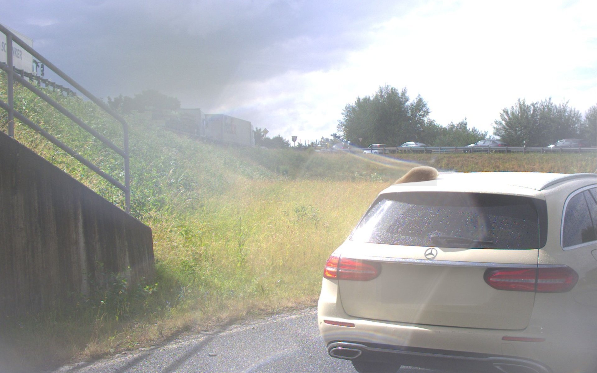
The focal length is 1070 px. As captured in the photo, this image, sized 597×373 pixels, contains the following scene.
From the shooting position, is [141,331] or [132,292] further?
[132,292]

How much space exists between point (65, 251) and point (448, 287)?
6.26m

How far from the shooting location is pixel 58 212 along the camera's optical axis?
1147cm

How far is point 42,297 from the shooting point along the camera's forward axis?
11.2 meters

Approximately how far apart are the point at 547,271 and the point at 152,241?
739 centimetres

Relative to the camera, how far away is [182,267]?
14.1m

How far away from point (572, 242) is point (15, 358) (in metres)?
4.34

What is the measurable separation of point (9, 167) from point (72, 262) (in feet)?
4.34

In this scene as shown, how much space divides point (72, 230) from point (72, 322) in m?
1.24

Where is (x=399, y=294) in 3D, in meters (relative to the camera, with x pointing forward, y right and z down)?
(6.45, 0.62, 0.67)

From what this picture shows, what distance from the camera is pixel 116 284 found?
1129cm

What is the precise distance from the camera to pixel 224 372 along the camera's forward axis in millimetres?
7971

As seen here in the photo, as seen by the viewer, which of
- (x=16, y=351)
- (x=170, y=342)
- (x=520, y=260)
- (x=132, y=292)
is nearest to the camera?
(x=520, y=260)

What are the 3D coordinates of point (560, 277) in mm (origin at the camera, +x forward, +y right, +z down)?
(6177, 1532, 544)

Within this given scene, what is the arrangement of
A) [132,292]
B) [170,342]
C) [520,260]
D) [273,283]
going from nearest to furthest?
[520,260], [170,342], [132,292], [273,283]

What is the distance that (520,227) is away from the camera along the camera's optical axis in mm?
6208

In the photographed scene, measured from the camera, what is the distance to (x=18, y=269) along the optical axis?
1088cm

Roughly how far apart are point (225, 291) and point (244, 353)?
458 cm

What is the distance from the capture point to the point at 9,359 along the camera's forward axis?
26.7ft

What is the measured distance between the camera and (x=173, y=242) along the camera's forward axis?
1434 cm

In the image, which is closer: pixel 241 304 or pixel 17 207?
pixel 17 207

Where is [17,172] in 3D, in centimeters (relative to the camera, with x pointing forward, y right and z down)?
(1096, -287, -11)
